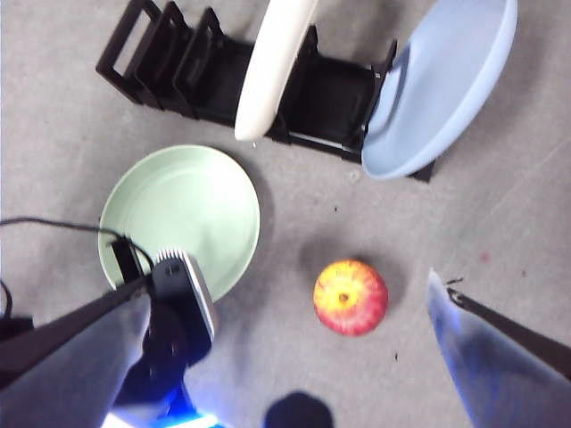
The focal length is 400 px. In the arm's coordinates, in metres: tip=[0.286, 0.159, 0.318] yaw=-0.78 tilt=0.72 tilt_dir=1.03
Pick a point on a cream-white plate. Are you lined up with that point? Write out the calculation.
Cream-white plate: pixel (272, 61)
Going straight down, the gripper lands at: (348, 330)
Error right in the image ≈ -0.041 m
Error up in the image ≈ 0.194 m
Image right, in the arm's axes = (cos(yaw), sin(yaw)) = (cos(-0.78), sin(-0.78)) = (0.711, -0.703)
Image up, in the arm's axes = (-sin(yaw), cos(yaw)) = (0.703, 0.711)
Move = error right × image right + error up × image up = -0.041 × (0.711, -0.703) + 0.194 × (0.703, 0.711) = (0.107, 0.167) m
Target = tip + move = (0.286, 0.159) + (0.107, 0.167) = (0.393, 0.326) m
Length of the move = √(0.107² + 0.167²) = 0.198 m
Lined up (within 0.02 m)? 0.198 ≥ 0.02, so no
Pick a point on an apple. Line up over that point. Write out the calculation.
Apple: pixel (351, 297)
Going straight down, the gripper lands at: (348, 330)
Error right in the image ≈ 0.007 m
Error up in the image ≈ 0.025 m
Image right, in the arm's axes = (cos(yaw), sin(yaw)) = (cos(-0.78), sin(-0.78)) = (0.711, -0.703)
Image up, in the arm's axes = (-sin(yaw), cos(yaw)) = (0.703, 0.711)
Move = error right × image right + error up × image up = 0.007 × (0.711, -0.703) + 0.025 × (0.703, 0.711) = (0.023, 0.013) m
Target = tip + move = (0.286, 0.159) + (0.023, 0.013) = (0.309, 0.172) m
Length of the move = √(0.023² + 0.013²) = 0.026 m
Lined up before moving (within 0.02 m)? 0.026 ≥ 0.02, so no
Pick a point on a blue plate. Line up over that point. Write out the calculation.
Blue plate: pixel (447, 85)
Going straight down, the gripper lands at: (348, 330)
Error right in the image ≈ 0.098 m
Error up in the image ≈ 0.198 m
Image right, in the arm's axes = (cos(yaw), sin(yaw)) = (cos(-0.78), sin(-0.78)) = (0.711, -0.703)
Image up, in the arm's axes = (-sin(yaw), cos(yaw)) = (0.703, 0.711)
Move = error right × image right + error up × image up = 0.098 × (0.711, -0.703) + 0.198 × (0.703, 0.711) = (0.209, 0.072) m
Target = tip + move = (0.286, 0.159) + (0.209, 0.072) = (0.495, 0.231) m
Length of the move = √(0.209² + 0.072²) = 0.221 m
Lined up before moving (within 0.02 m)? 0.221 ≥ 0.02, so no
